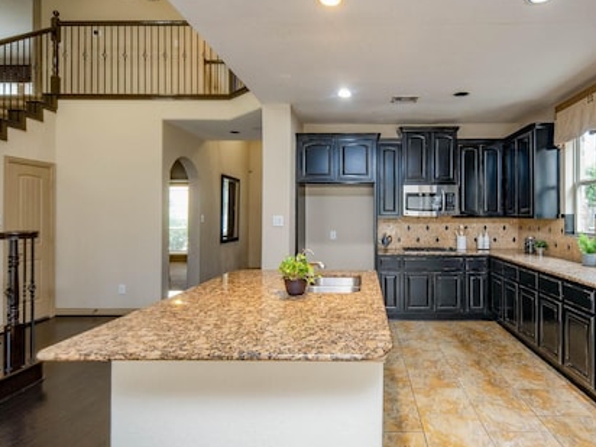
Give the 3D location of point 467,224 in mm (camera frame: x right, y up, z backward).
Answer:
(2300, -21, -5912)

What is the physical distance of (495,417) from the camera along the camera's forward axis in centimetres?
281

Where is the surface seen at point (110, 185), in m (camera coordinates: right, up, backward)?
(-2.45, 0.49, -5.92)

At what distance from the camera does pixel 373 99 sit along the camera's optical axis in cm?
475

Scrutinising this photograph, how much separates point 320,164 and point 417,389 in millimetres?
3092

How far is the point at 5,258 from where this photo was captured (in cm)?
514

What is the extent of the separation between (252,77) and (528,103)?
304 cm

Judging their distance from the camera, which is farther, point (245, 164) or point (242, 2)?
point (245, 164)

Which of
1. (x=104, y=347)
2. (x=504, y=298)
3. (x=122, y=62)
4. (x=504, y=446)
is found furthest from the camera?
(x=122, y=62)

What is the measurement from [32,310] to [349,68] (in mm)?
3271

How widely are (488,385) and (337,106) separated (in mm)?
3271

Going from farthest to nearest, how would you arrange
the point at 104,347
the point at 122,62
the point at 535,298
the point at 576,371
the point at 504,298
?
the point at 122,62, the point at 504,298, the point at 535,298, the point at 576,371, the point at 104,347

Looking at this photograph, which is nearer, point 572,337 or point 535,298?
point 572,337

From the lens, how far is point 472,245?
594cm

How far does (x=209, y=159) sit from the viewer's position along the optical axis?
7700 mm

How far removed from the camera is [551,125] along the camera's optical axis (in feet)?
15.7

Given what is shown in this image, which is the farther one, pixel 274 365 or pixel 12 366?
pixel 12 366

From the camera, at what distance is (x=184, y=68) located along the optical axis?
264 inches

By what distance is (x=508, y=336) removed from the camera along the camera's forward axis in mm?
4679

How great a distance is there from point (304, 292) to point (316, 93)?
9.03 feet

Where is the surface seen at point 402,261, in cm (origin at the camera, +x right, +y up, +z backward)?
(129, -46, -537)

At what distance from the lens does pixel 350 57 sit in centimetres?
352

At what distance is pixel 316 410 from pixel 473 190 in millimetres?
4668
